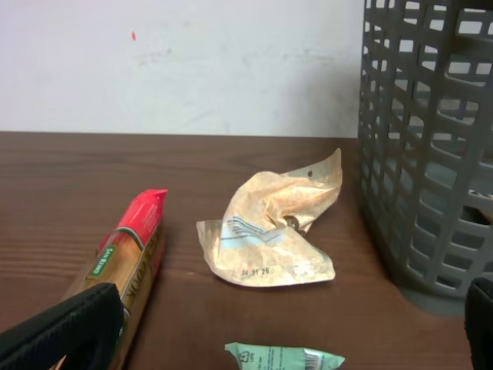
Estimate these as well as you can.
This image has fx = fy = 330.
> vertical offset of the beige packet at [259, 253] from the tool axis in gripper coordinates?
down 11.5 centimeters
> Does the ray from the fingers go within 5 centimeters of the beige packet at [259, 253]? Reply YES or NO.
NO
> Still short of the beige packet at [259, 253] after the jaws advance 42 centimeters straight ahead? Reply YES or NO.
NO
